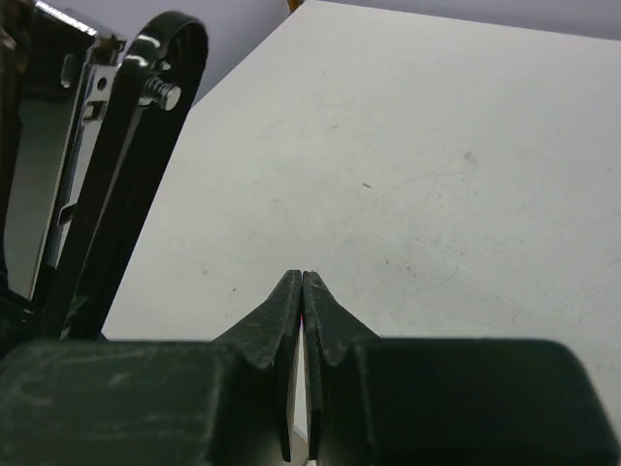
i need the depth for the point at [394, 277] I'd say 408 millimeters.
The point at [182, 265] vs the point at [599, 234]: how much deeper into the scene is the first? 129 millimeters, approximately.
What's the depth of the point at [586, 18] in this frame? Looks like 515 millimeters.
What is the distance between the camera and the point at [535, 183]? That's 420 millimeters.
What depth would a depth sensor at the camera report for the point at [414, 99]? Around 545 millimeters.
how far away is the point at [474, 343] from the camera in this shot Roughly 34 millimeters from the viewpoint.
